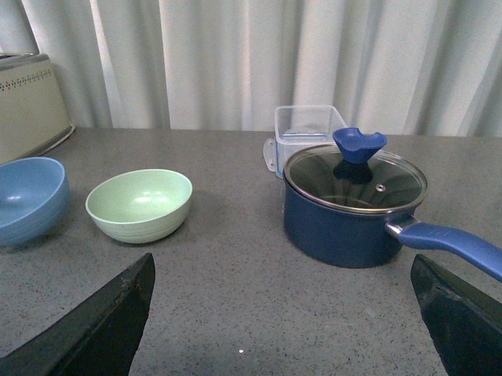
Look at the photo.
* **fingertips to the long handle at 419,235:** 0.246m
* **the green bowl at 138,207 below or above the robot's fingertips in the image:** Above
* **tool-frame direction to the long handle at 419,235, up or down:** Down
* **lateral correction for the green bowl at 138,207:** Left
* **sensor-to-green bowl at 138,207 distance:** 0.459m
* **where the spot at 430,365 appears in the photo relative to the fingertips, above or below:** Below
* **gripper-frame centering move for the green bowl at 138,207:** 0.175m to the left, 0.180m down
